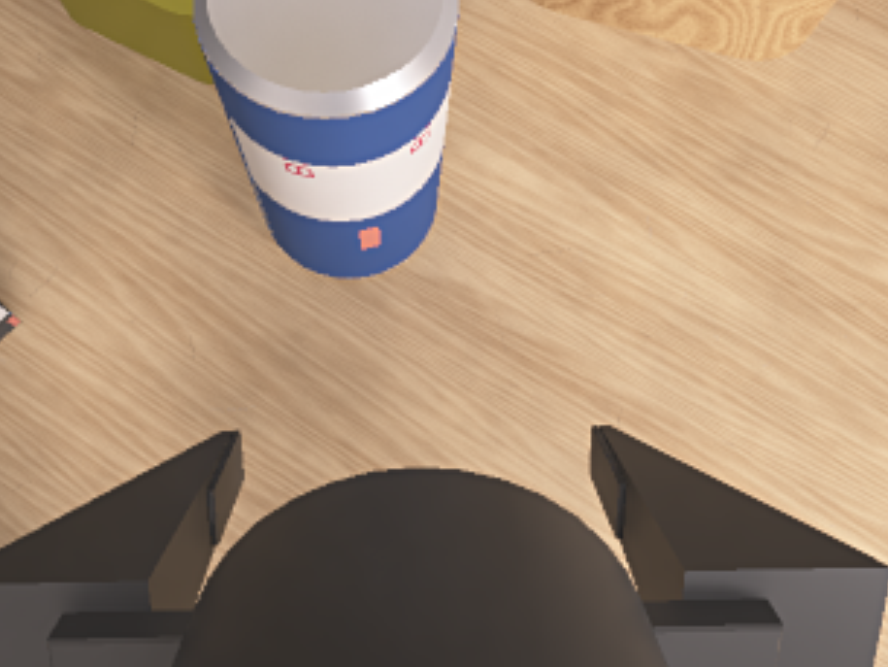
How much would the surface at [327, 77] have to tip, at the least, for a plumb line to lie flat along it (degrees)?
89
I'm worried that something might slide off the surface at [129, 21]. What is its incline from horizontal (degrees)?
90
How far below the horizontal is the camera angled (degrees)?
74
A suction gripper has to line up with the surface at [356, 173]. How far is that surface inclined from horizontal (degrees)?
90
